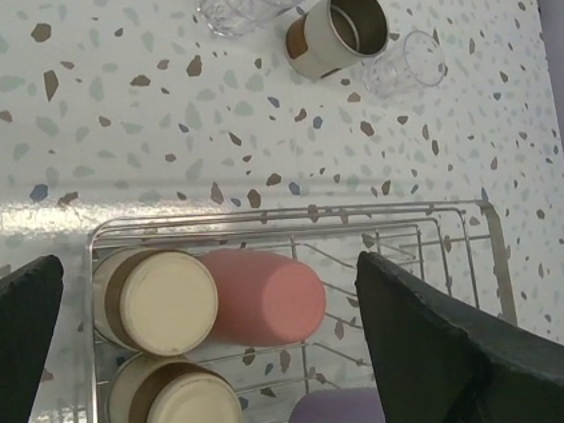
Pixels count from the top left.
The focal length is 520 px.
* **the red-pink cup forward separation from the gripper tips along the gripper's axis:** 87 mm
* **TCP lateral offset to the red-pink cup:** right by 30 mm
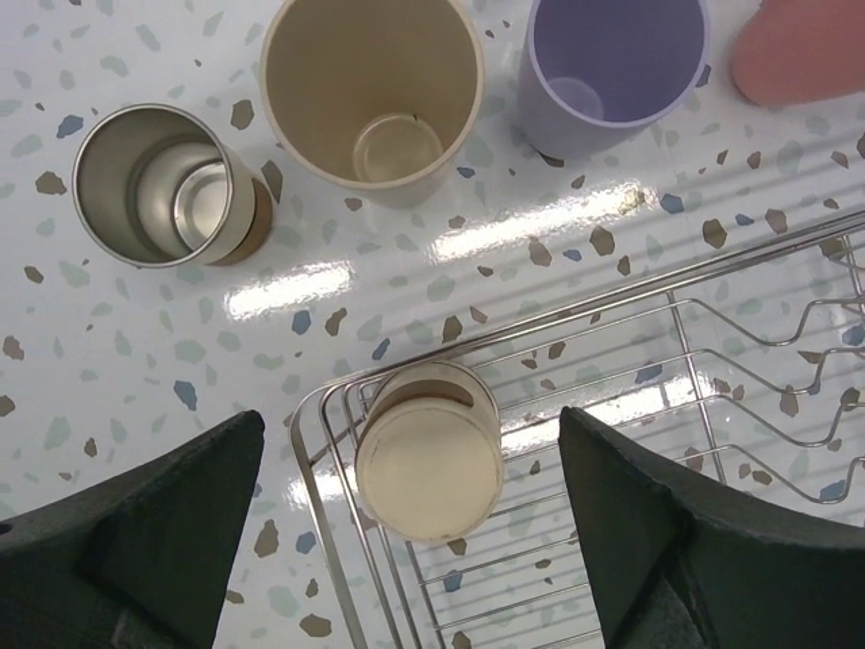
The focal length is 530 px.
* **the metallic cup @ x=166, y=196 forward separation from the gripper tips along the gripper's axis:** 199 mm
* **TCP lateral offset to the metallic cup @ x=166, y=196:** left by 161 mm
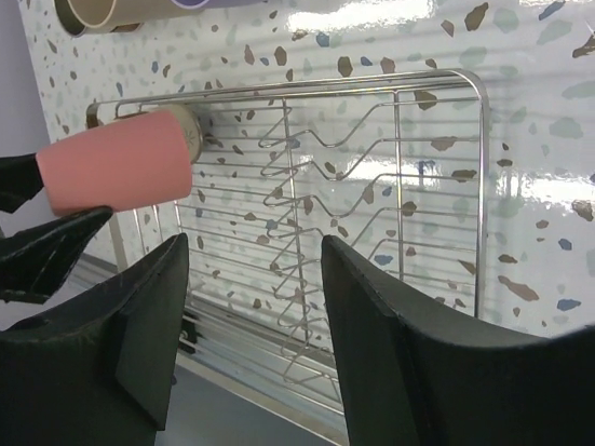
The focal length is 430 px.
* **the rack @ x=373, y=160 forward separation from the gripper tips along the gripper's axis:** 192 mm
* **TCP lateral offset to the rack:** right by 107 mm
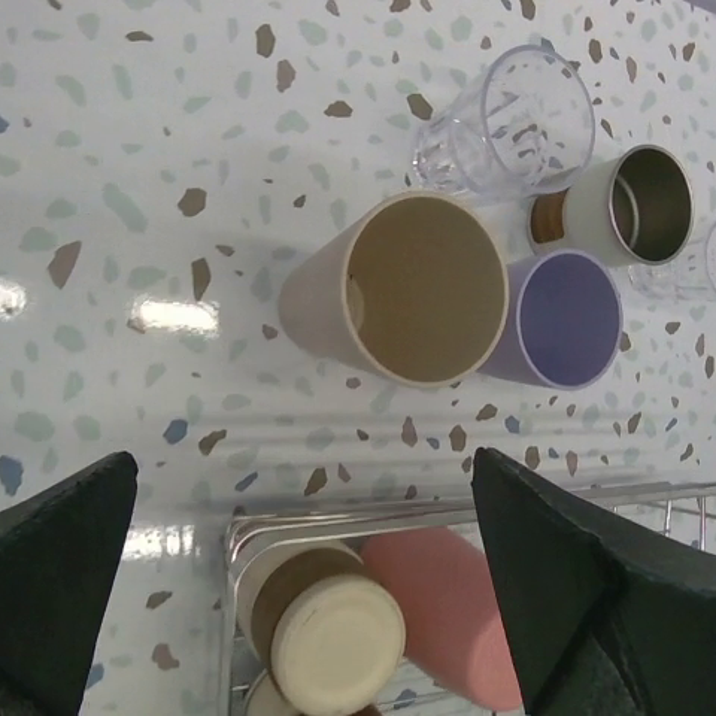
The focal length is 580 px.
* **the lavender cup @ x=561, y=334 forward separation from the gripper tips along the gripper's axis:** 171 mm
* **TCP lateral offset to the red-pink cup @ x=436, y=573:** right by 58 mm
